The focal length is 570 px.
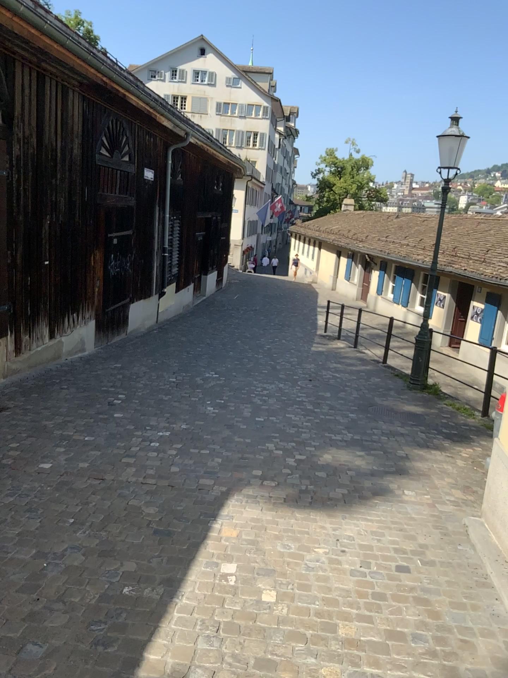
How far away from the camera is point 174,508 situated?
3734 millimetres

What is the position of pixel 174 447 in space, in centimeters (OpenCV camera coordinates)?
(-71, 97, 499)

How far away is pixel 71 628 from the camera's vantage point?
96.0 inches

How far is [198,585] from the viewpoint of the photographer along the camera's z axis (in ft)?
9.27

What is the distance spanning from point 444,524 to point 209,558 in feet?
5.54

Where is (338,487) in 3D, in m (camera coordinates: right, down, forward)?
(0.64, 1.15, 4.35)

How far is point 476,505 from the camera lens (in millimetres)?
4250

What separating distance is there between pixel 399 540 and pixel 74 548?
1.92 meters

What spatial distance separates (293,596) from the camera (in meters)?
2.78

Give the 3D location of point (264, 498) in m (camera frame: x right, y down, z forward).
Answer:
(0.07, 1.14, 4.02)

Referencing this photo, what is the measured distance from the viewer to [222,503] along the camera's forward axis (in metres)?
3.88

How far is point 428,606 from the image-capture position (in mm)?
2760

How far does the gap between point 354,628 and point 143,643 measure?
3.07 feet

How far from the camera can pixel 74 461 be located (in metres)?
4.48

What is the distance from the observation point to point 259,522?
11.8ft
